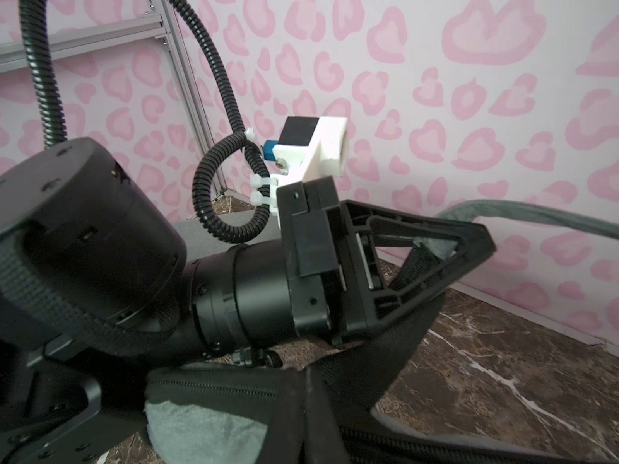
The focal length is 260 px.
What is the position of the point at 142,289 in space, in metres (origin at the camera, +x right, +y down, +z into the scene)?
(-0.068, 0.022, 0.103)

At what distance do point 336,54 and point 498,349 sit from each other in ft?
1.679

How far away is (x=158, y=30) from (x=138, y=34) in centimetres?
4.4

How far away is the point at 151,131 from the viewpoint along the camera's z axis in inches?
23.94

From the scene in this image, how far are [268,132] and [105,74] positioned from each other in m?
0.337

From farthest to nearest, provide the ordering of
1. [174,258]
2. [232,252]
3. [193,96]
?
1. [193,96]
2. [232,252]
3. [174,258]

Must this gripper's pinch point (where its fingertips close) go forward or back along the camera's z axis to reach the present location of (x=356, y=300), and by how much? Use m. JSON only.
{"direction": "forward", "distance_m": 0.028}

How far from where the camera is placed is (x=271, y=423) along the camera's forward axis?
6.7 centimetres

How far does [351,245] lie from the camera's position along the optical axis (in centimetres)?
13.4

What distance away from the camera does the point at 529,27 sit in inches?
11.99

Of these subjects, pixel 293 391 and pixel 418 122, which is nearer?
pixel 293 391

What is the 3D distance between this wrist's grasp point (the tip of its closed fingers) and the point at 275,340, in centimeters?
4.2

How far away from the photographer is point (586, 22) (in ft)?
0.926

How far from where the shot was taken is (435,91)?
384mm

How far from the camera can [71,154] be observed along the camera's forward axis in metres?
0.092

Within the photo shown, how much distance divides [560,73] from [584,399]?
1.322 ft

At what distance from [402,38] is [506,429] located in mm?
514

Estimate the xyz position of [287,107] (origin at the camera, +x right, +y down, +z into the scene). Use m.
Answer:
(-0.046, -0.238, 0.532)

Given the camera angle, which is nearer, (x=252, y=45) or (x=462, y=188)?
(x=462, y=188)

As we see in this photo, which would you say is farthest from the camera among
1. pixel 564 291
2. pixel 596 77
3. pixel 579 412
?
pixel 564 291

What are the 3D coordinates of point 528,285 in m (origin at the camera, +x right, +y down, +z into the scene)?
(0.378, 0.087, 0.468)

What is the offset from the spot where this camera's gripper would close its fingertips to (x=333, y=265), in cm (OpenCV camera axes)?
(1.3, -3.8, 1.0)

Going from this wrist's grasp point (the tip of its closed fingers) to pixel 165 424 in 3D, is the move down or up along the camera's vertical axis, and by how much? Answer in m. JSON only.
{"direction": "down", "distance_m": 0.035}

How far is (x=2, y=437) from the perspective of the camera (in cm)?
10.0

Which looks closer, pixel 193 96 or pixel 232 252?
pixel 232 252

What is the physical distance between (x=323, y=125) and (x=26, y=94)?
567 millimetres

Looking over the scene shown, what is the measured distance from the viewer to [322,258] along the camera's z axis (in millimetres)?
106
